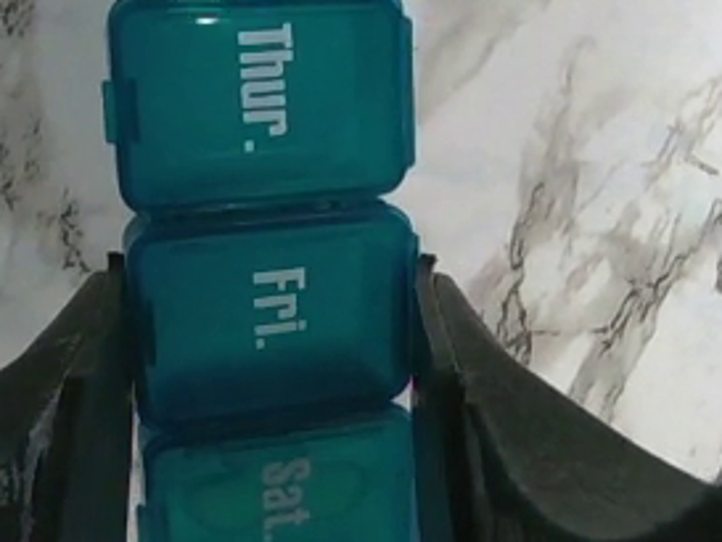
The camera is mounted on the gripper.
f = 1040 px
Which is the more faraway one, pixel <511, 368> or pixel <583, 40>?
pixel <583, 40>

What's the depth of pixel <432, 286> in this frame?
0.14 m

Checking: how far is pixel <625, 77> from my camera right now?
0.25 m

